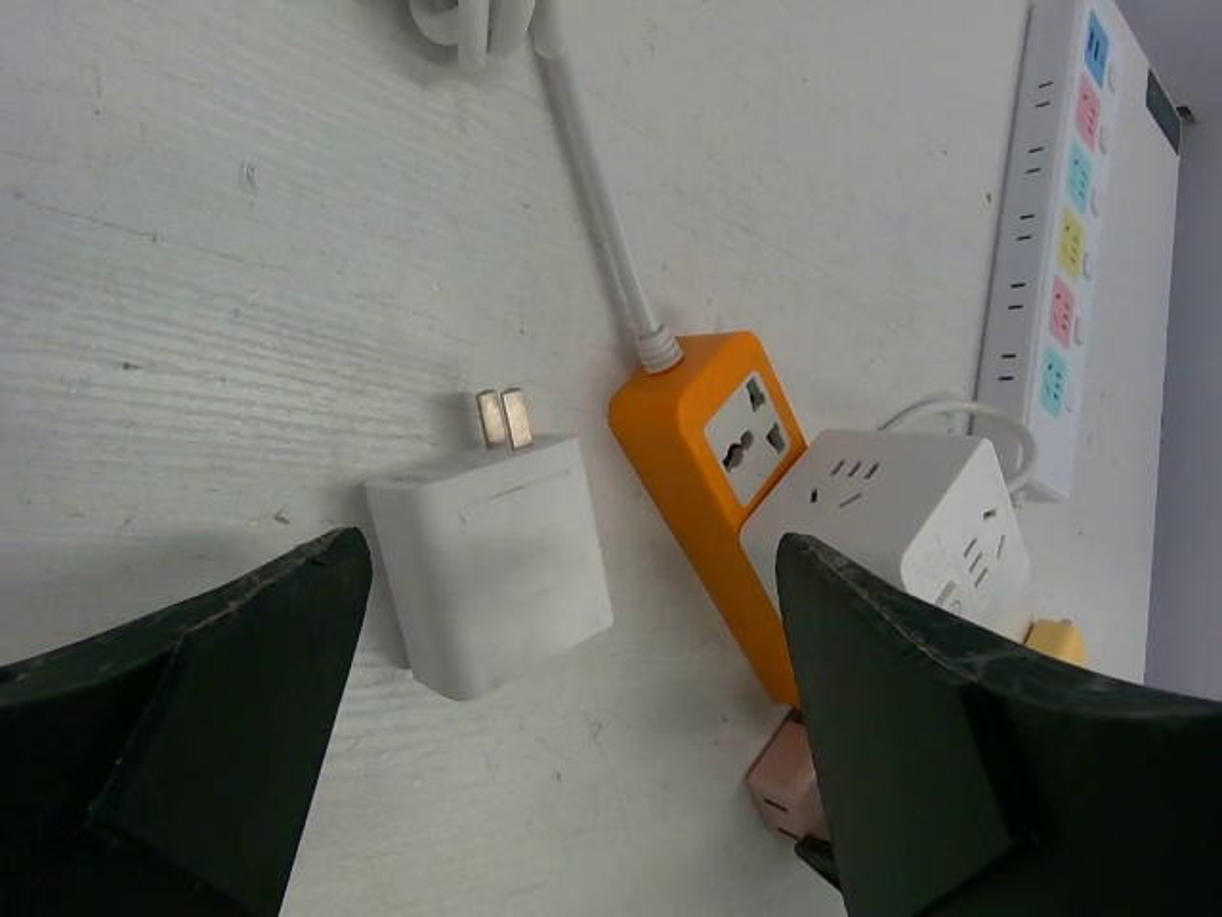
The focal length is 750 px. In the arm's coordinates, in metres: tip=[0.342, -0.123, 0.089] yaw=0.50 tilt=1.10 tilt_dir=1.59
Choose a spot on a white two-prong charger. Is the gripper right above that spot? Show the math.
White two-prong charger: at (493, 554)
Where the gripper would land: (461, 538)
Gap right in the picture ≈ 0.009 m
Gap up in the picture ≈ -0.004 m
Picture right, in the arm's axes = (cos(yaw), sin(yaw)) = (cos(0.50), sin(0.50)) = (0.878, 0.479)
Picture up, in the arm's axes = (-sin(yaw), cos(yaw)) = (-0.479, 0.878)
Move = gap right × picture right + gap up × picture up = 0.009 × (0.878, 0.479) + (-0.004) × (-0.479, 0.878) = (0.010, 0.001) m
Target = tip + move = (0.342, -0.123) + (0.010, 0.001) = (0.352, -0.122) m
Length of the move = √(0.010² + 0.001²) = 0.010 m
Lined up (within 0.02 m)? 0.010 < 0.02, so yes
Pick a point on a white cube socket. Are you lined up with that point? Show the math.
White cube socket: at (898, 516)
Where the gripper would land: (461, 538)
Gap right in the picture ≈ 0.108 m
Gap up in the picture ≈ 0.005 m
Picture right, in the arm's axes = (cos(yaw), sin(yaw)) = (cos(0.50), sin(0.50)) = (0.878, 0.479)
Picture up, in the arm's axes = (-sin(yaw), cos(yaw)) = (-0.479, 0.878)
Move = gap right × picture right + gap up × picture up = 0.108 × (0.878, 0.479) + 0.005 × (-0.479, 0.878) = (0.092, 0.056) m
Target = tip + move = (0.342, -0.123) + (0.092, 0.056) = (0.434, -0.067) m
Length of the move = √(0.092² + 0.056²) = 0.108 m
Lined up (within 0.02 m)? 0.108 ≥ 0.02, so no
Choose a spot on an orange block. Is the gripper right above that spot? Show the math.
Orange block: at (722, 488)
Where the gripper would land: (461, 538)
Gap right in the picture ≈ 0.094 m
Gap up in the picture ≈ 0.013 m
Picture right, in the arm's axes = (cos(yaw), sin(yaw)) = (cos(0.50), sin(0.50)) = (0.878, 0.479)
Picture up, in the arm's axes = (-sin(yaw), cos(yaw)) = (-0.479, 0.878)
Move = gap right × picture right + gap up × picture up = 0.094 × (0.878, 0.479) + 0.013 × (-0.479, 0.878) = (0.076, 0.056) m
Target = tip + move = (0.342, -0.123) + (0.076, 0.056) = (0.418, -0.067) m
Length of the move = √(0.076² + 0.056²) = 0.094 m
Lined up (within 0.02 m)? 0.094 ≥ 0.02, so no
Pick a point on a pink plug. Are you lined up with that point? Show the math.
Pink plug: at (783, 784)
Where the gripper would land: (461, 538)
Gap right in the picture ≈ 0.156 m
Gap up in the picture ≈ -0.104 m
Picture right, in the arm's axes = (cos(yaw), sin(yaw)) = (cos(0.50), sin(0.50)) = (0.878, 0.479)
Picture up, in the arm's axes = (-sin(yaw), cos(yaw)) = (-0.479, 0.878)
Move = gap right × picture right + gap up × picture up = 0.156 × (0.878, 0.479) + (-0.104) × (-0.479, 0.878) = (0.187, -0.017) m
Target = tip + move = (0.342, -0.123) + (0.187, -0.017) = (0.529, -0.140) m
Length of the move = √(0.187² + (-0.017)²) = 0.188 m
Lined up (within 0.02 m)? 0.188 ≥ 0.02, so no
